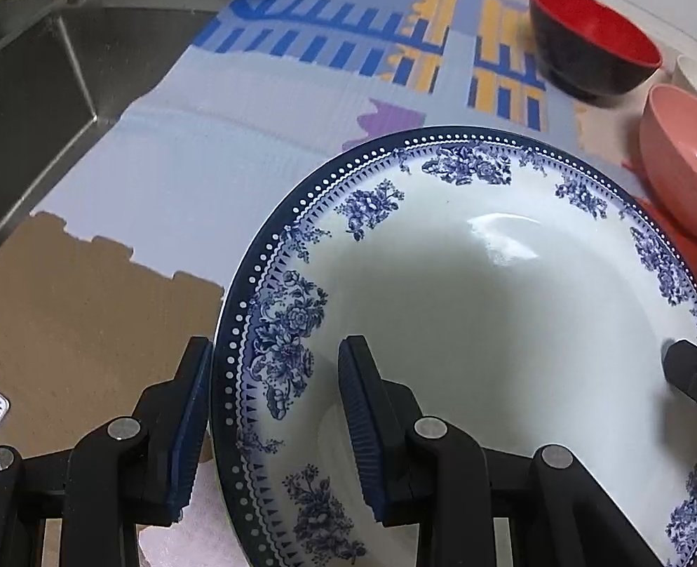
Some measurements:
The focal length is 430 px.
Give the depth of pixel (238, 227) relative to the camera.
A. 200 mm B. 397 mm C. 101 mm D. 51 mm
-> A.
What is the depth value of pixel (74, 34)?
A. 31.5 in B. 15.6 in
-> B.
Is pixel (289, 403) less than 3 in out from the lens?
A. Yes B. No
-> B.
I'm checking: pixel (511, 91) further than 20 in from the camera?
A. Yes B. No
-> B.
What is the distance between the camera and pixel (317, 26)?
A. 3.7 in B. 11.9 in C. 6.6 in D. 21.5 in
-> B.
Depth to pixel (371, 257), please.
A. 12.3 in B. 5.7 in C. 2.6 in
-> B.
